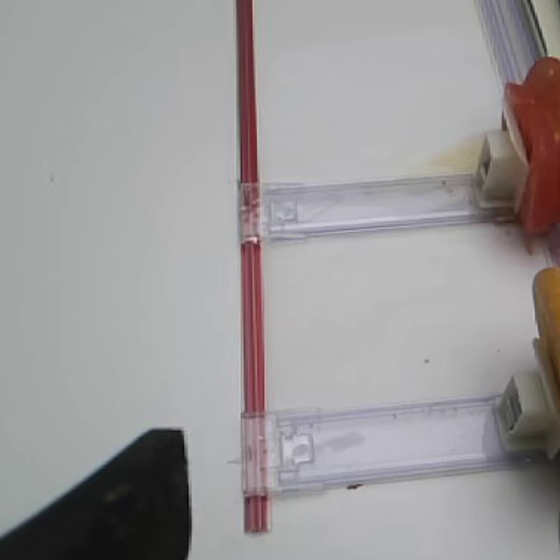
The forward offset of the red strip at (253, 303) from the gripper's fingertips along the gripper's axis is 25.1 centimeters.
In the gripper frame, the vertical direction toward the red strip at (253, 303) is down.
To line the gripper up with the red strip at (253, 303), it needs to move 6.0 centimeters to the left.
